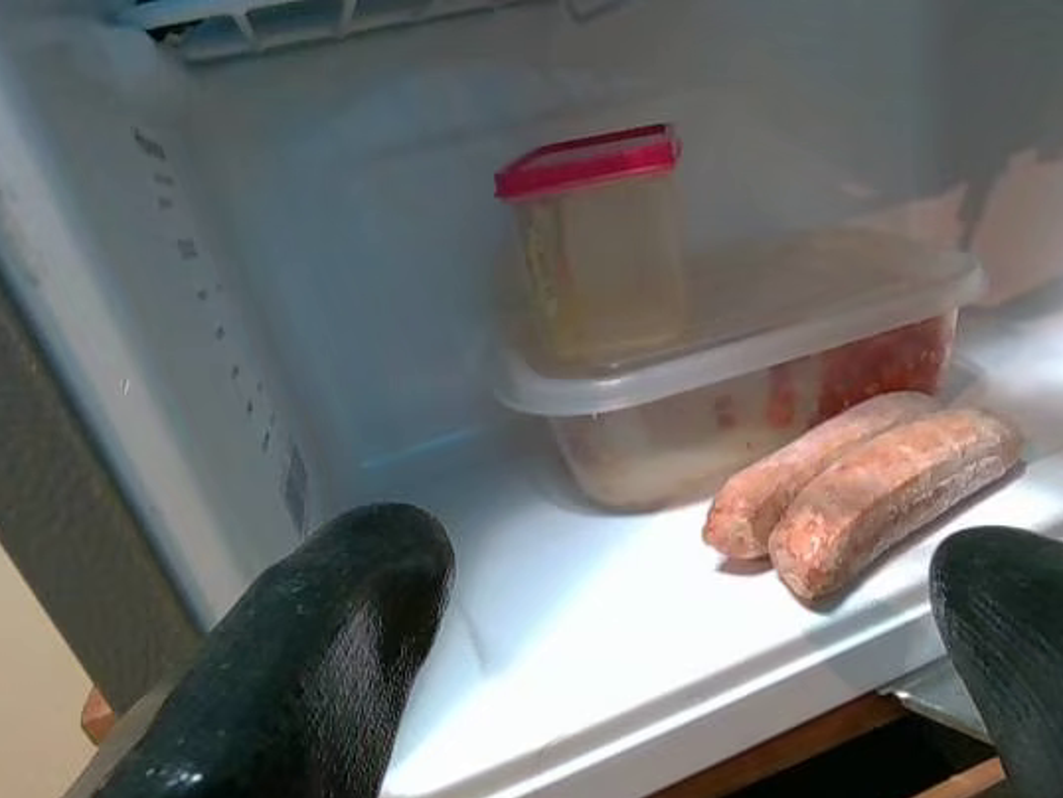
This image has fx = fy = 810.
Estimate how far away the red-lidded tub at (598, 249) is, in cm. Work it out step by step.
Actual size ≈ 5.4 cm
Edge pixels: (528, 264), (682, 233)
Size in the image = √((682 - 528)² + (264 - 233)²) = 157 px
Depth = focal length · actual size / size in the image = 810 · 5.4 / 157 = 27.9 cm
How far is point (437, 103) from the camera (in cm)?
32.9
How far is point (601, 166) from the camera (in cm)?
25.7
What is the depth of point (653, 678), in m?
0.228
